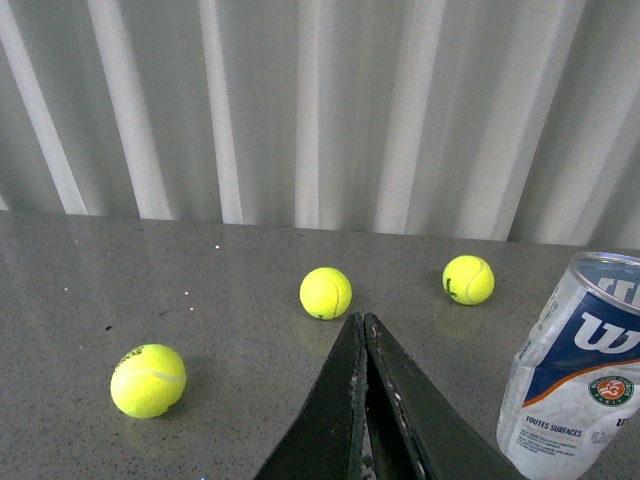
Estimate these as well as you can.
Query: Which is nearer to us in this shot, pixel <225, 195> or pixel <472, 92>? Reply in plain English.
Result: Pixel <472, 92> is nearer.
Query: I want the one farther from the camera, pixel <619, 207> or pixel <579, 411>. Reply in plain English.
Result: Pixel <619, 207> sits farther back.
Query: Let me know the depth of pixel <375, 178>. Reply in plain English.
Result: Close to 695 mm.
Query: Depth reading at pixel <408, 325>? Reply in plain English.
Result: Its depth is about 525 mm.
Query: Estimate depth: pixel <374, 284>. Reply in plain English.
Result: The depth is 600 mm.
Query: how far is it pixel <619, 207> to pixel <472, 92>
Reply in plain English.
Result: Best guess: 349 mm.
